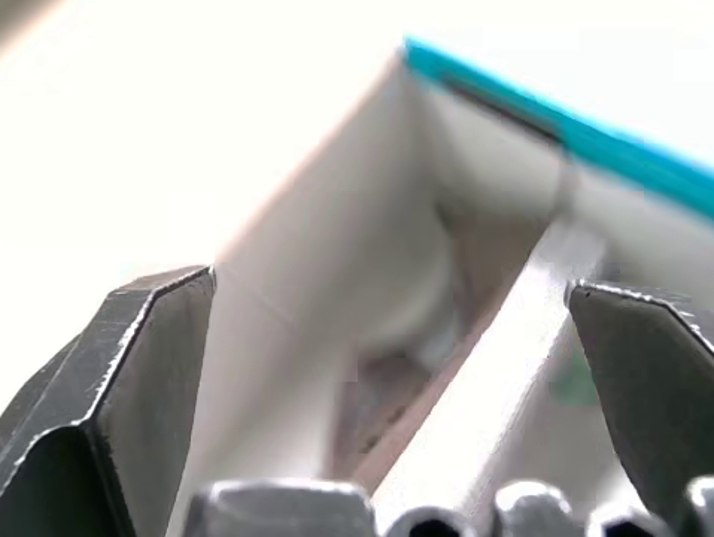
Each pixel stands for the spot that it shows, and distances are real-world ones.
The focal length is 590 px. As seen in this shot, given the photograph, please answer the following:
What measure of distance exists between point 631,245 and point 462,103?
7.0 cm

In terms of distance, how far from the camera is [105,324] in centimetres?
6.9

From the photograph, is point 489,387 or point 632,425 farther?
point 489,387

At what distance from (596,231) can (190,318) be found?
14.5 cm

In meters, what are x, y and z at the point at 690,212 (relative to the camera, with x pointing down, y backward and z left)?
(-0.015, -0.160, -0.091)

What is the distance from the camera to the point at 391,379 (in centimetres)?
21.0

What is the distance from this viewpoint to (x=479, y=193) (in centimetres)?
22.1

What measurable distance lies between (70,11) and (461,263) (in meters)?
0.30

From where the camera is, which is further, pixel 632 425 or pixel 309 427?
pixel 309 427

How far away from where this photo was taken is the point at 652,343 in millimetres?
76

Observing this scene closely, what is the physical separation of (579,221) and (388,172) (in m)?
0.07

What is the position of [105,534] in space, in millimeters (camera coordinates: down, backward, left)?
(28, -63, 27)

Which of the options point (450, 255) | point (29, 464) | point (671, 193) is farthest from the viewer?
point (450, 255)

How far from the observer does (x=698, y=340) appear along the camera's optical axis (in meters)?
0.07

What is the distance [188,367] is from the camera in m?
0.08

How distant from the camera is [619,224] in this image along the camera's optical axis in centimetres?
18.2

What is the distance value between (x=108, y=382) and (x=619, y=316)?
0.221 ft

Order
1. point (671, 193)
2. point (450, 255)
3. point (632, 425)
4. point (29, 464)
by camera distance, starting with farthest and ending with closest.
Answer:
point (450, 255) > point (671, 193) > point (632, 425) > point (29, 464)

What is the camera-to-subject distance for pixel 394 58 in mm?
189

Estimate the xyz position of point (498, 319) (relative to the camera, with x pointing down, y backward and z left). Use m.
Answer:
(0.015, -0.177, -0.042)

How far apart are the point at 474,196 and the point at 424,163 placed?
24 mm

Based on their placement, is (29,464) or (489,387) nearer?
(29,464)

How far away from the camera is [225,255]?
0.18 metres
